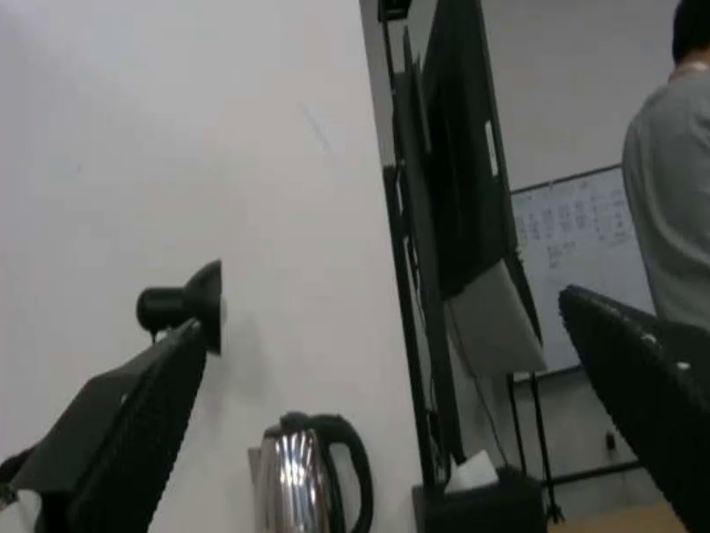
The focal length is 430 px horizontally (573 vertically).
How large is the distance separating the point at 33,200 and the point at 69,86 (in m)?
0.21

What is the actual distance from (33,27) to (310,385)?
0.88 m

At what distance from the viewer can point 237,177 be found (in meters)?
0.90

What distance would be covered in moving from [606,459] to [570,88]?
74.28 inches

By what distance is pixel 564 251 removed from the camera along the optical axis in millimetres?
2710

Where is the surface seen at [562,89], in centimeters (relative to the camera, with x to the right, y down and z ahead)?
(142.7, -91.4, 297.0)

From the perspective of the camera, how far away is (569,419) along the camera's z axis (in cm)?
286.4

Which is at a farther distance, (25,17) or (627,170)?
(627,170)

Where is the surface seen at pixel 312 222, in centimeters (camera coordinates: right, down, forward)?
(-8.7, -6.7, 88.3)

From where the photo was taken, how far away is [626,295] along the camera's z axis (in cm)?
265.9

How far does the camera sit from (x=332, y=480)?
28.60 inches

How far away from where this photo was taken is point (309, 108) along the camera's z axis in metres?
0.92

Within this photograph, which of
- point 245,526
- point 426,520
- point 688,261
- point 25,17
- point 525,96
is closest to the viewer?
point 426,520

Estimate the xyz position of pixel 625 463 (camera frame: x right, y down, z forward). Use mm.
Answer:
(1762, 968, 2787)

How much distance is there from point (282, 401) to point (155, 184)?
1.457 ft

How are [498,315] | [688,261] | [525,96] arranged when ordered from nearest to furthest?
[688,261], [498,315], [525,96]

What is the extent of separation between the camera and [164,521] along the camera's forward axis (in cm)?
80.4

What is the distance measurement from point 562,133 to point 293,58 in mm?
2522

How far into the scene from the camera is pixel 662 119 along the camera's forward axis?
3.803 ft

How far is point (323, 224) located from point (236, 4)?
1.425 ft

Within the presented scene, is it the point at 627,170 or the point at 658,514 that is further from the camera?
the point at 627,170

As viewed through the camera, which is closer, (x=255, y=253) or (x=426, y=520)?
(x=426, y=520)

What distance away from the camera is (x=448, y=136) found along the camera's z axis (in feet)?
3.24
